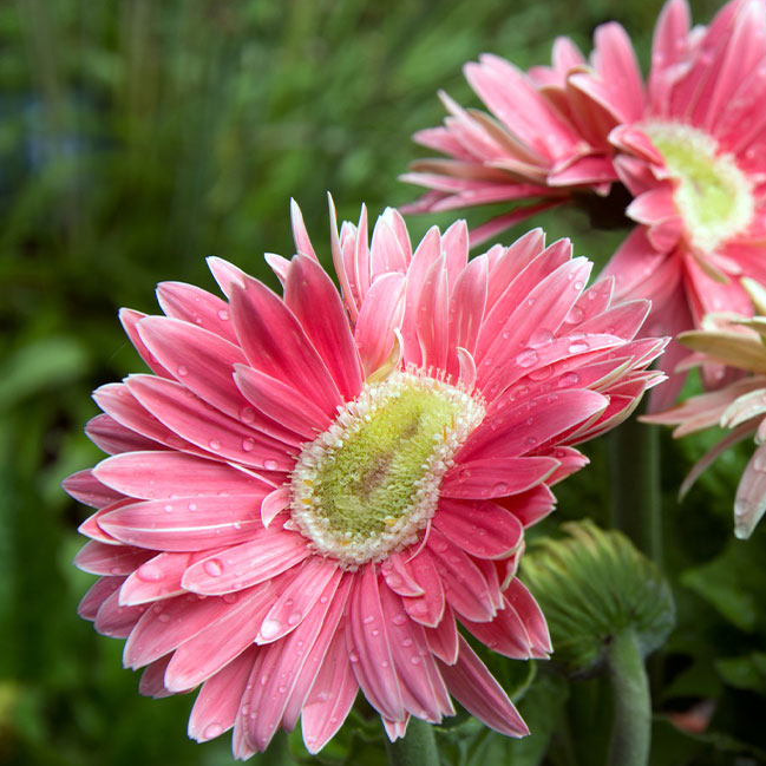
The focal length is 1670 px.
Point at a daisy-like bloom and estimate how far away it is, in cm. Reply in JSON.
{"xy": [347, 473], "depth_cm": 25.8}
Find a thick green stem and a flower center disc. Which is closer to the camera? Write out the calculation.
Thick green stem: pixel (637, 486), depth ≈ 31.4 cm
Flower center disc: pixel (380, 467), depth ≈ 25.5 cm
Comparison: 25.5 < 31.4
Closer: flower center disc
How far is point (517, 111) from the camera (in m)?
0.32
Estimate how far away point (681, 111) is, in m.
0.34
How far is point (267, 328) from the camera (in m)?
0.25
